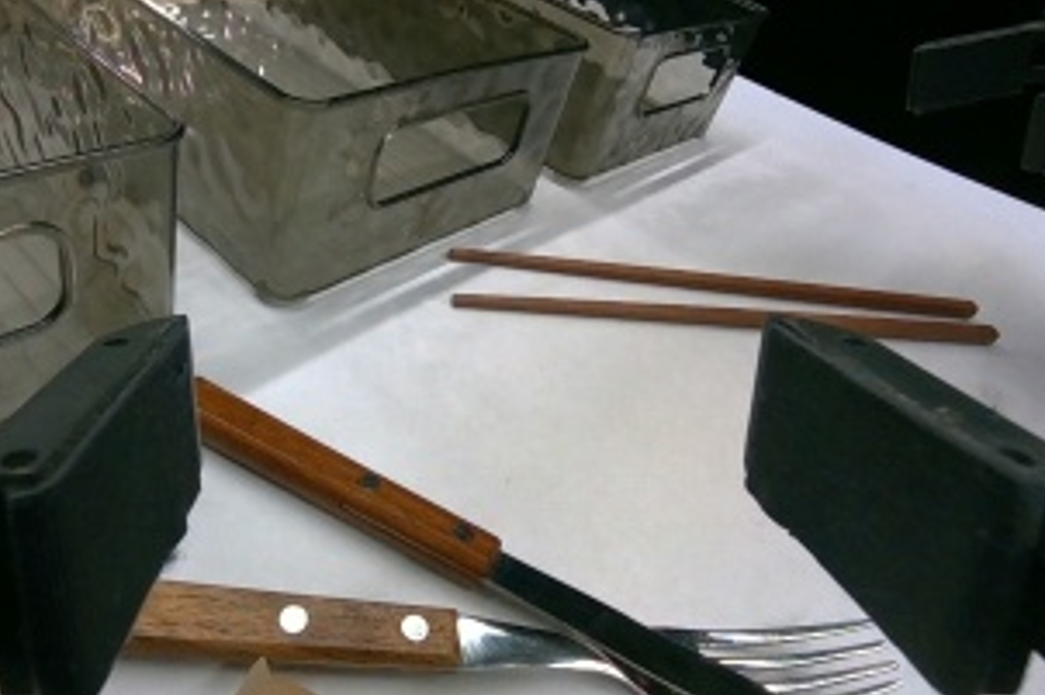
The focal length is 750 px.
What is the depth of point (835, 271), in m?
0.362
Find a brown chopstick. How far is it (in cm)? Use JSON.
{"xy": [801, 292], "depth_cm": 33.1}
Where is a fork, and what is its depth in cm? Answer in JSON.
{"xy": [202, 620], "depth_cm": 15.9}
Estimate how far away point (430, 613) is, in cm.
16.9
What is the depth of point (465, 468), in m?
0.220
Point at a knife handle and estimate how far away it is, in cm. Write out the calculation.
Location: (243, 433)
Edges: (326, 510), (352, 461)
Size in pixels = sqrt((352 - 326)**2 + (510 - 461)**2) = 55 px
Actual size ~ 1.4 cm
Depth = focal length * actual size / size in pixels = 750 * 1.4 / 55 = 19.1 cm
